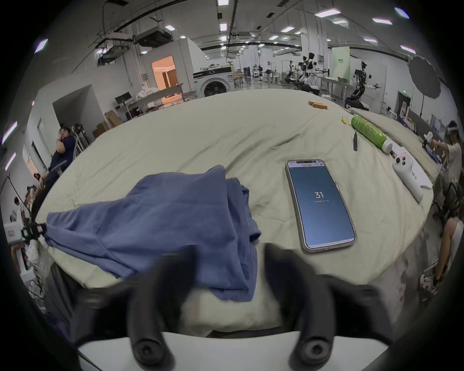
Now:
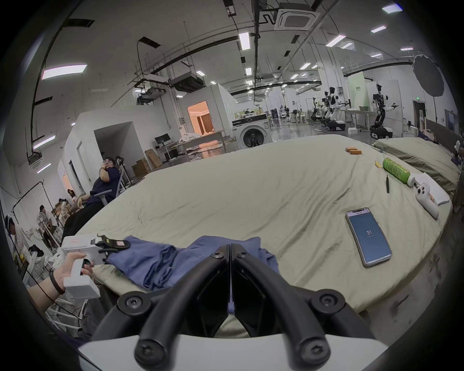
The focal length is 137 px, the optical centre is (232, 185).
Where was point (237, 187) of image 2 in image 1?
[166, 134]
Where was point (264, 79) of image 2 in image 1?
[240, 36]
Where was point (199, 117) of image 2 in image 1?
[165, 73]
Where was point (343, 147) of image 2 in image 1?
[307, 100]
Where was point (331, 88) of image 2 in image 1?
[311, 54]
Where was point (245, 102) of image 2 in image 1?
[217, 58]
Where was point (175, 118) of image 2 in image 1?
[137, 75]
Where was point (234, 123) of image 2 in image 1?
[195, 75]
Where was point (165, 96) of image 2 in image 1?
[128, 53]
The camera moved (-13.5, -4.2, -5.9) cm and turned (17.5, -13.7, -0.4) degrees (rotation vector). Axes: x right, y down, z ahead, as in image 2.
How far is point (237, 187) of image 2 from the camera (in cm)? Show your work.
In image 1: (166, 134)
Lens distortion: too large to triangulate
Estimated depth: about 54.5 cm
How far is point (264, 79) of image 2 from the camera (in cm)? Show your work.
In image 1: (240, 36)
Lens distortion: too large to triangulate
Estimated depth: about 662.1 cm
